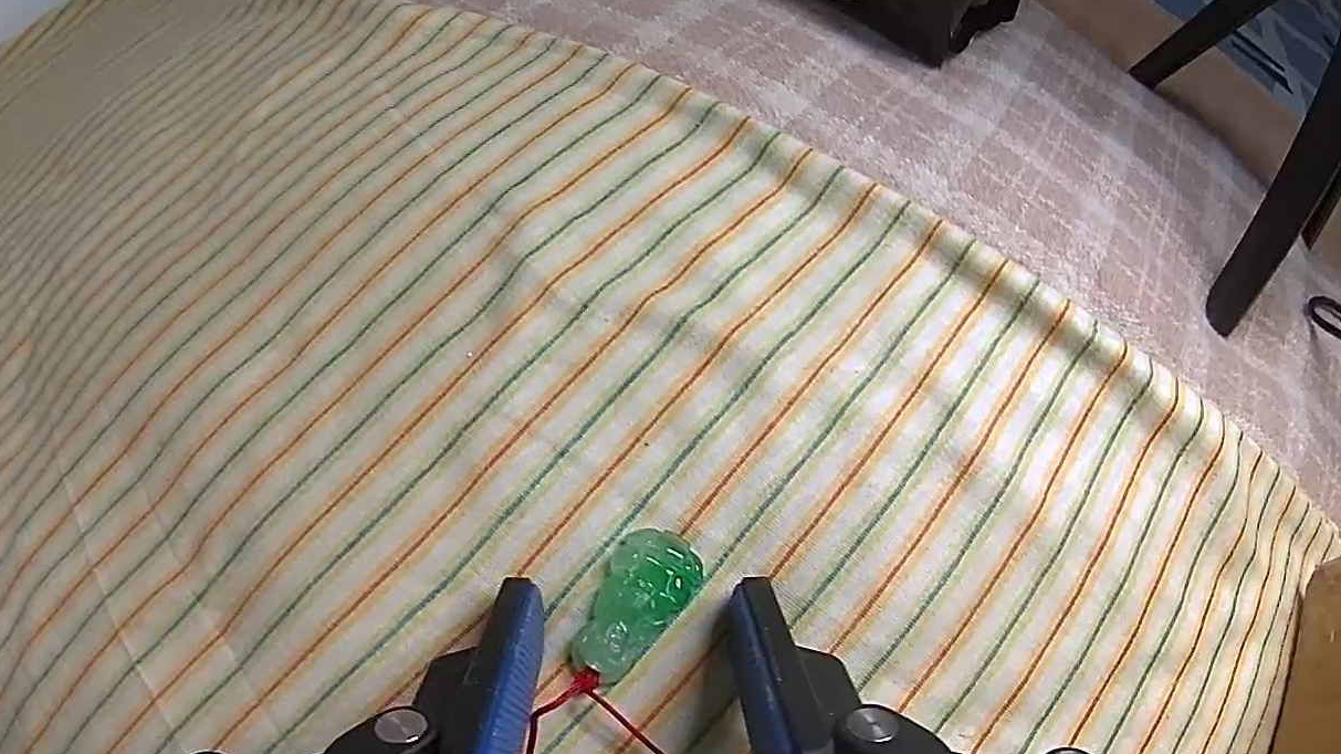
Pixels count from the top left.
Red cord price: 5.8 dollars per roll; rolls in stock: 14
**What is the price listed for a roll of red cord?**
The listed price is 5.8 dollars per roll.

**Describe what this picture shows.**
A gripper with two blue-padded fingers is positioned around a green carved pendant on a red cord, which lies on a striped cloth.

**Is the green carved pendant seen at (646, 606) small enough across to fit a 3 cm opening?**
yes

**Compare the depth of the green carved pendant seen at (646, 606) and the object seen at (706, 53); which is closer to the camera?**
the green carved pendant

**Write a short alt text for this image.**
A green pendant with a red cord lies on striped fabric between two gripper fingers.

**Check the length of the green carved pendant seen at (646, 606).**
roughly 3.1 cm

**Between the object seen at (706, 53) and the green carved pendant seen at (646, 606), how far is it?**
roughly 15.9 cm

